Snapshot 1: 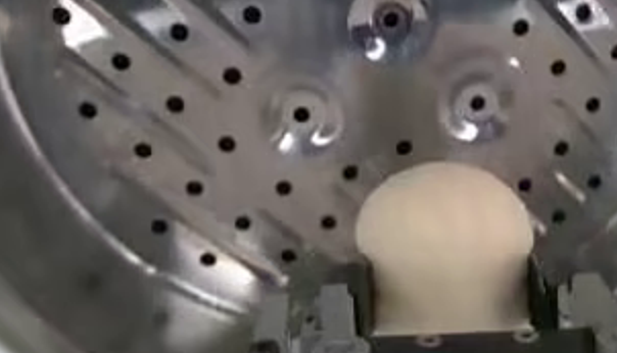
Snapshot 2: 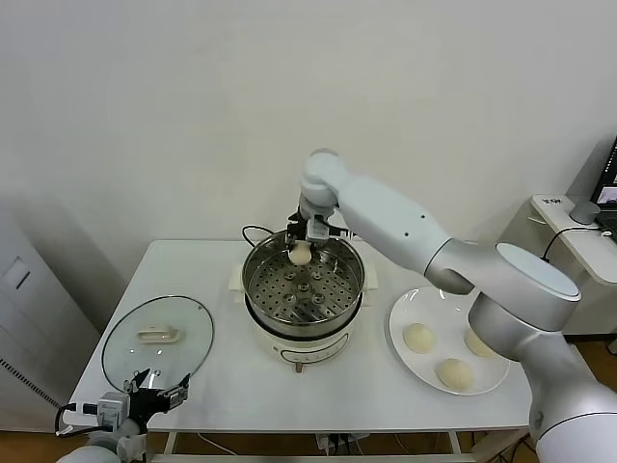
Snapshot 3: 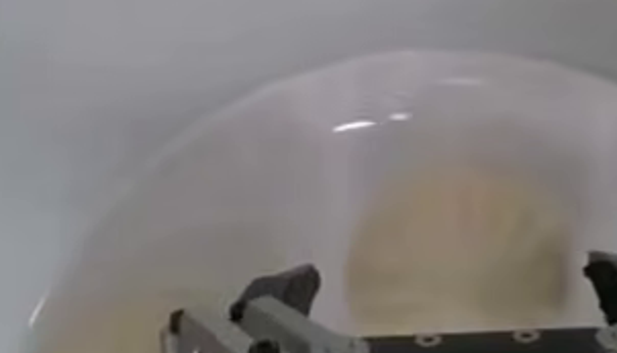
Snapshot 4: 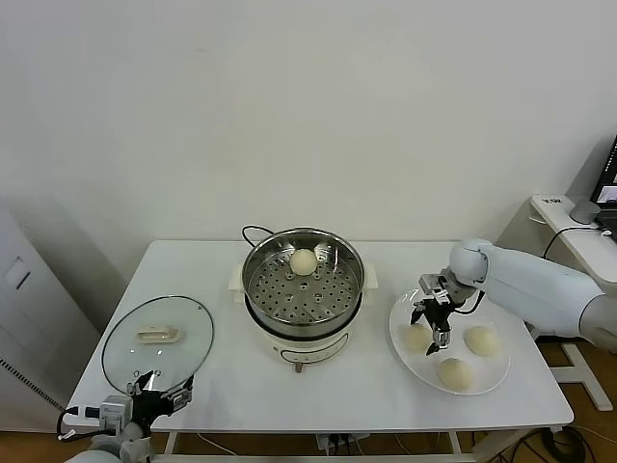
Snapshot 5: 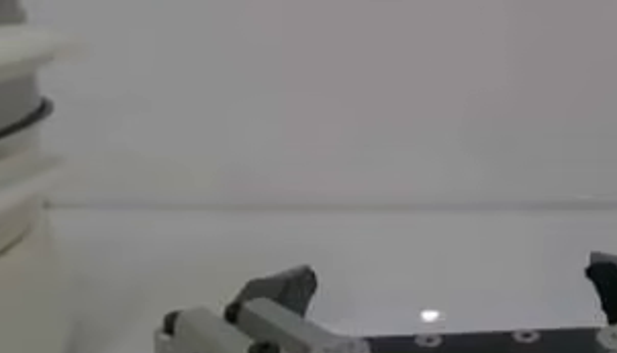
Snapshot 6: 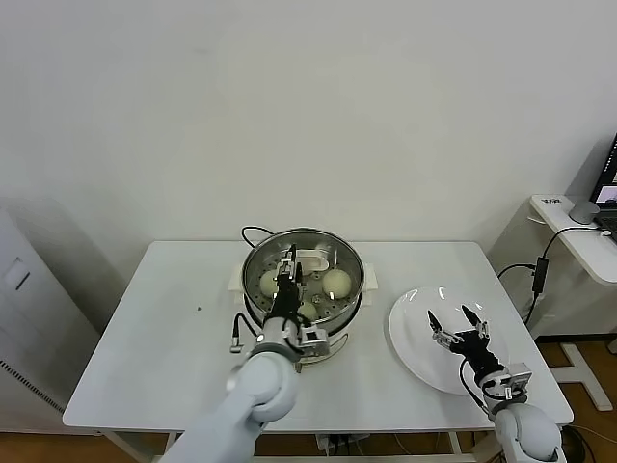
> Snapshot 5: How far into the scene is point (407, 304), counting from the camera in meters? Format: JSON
{"answer_m": 0.453}
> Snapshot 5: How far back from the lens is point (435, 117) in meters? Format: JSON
{"answer_m": 0.589}
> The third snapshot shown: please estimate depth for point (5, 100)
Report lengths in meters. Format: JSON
{"answer_m": 0.288}
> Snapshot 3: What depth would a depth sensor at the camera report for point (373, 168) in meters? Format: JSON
{"answer_m": 0.256}
